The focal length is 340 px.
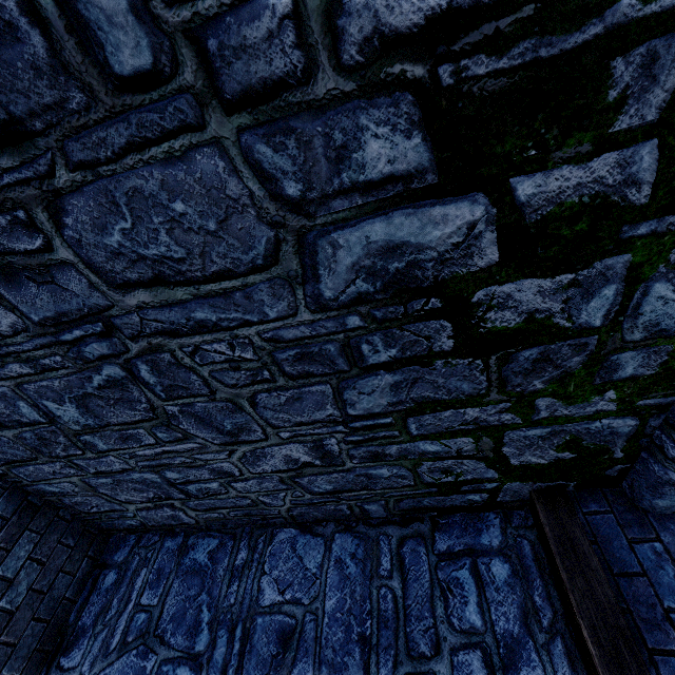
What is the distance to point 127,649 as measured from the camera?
119 inches

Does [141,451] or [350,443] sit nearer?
[350,443]

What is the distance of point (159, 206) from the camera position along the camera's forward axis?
4.45ft

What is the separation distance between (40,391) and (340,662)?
2866mm

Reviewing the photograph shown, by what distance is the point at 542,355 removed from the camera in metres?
1.75

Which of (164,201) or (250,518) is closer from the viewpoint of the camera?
(164,201)

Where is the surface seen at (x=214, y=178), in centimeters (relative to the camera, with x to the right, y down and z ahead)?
(-46, -60, 127)

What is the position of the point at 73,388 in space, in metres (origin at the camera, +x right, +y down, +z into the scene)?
(-1.70, 0.33, 2.17)

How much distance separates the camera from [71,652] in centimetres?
314

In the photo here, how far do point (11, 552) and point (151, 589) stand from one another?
1.27 m

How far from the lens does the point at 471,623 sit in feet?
8.04

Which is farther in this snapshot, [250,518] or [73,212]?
[250,518]

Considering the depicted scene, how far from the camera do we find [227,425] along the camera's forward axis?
7.64ft

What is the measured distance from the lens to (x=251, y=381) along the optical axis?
2014mm

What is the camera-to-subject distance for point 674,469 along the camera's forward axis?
2059 millimetres

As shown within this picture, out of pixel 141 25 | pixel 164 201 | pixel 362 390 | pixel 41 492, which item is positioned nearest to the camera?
pixel 141 25

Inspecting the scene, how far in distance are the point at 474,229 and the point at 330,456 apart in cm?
185

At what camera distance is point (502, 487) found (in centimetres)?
266

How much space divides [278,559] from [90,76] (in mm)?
3620

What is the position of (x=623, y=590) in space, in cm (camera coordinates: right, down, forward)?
(180, 159, 213)

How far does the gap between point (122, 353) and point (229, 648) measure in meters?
2.64

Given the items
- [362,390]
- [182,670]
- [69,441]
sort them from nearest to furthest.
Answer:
[362,390], [69,441], [182,670]

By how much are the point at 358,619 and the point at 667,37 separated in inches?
142
